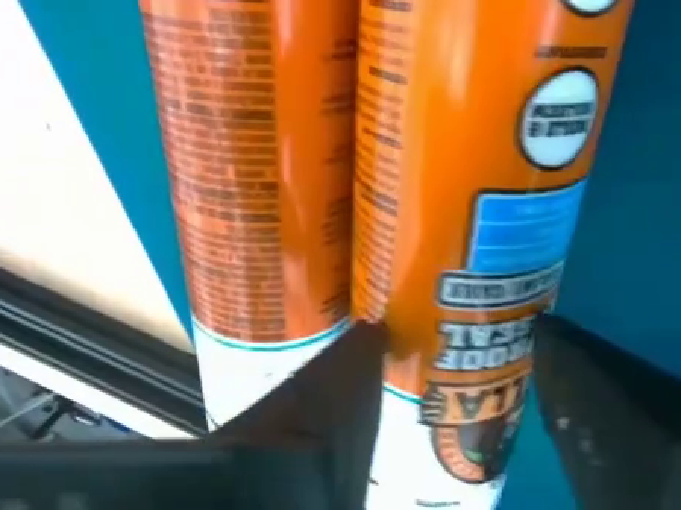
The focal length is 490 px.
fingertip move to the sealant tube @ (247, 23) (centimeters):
left 3.8, up 6.2 and back 0.5
